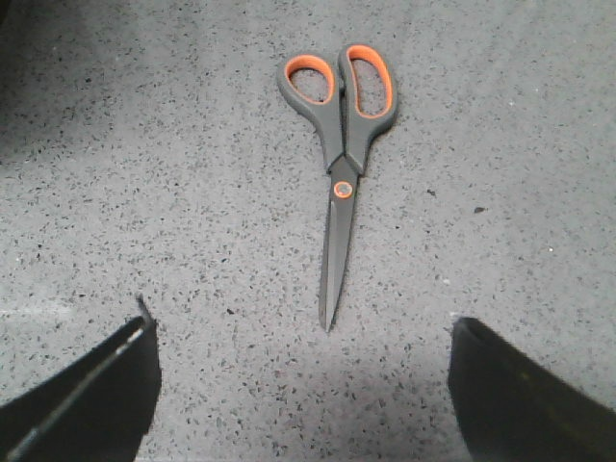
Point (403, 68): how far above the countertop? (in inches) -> 0.0
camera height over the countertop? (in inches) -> 9.2
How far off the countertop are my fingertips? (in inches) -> 4.6
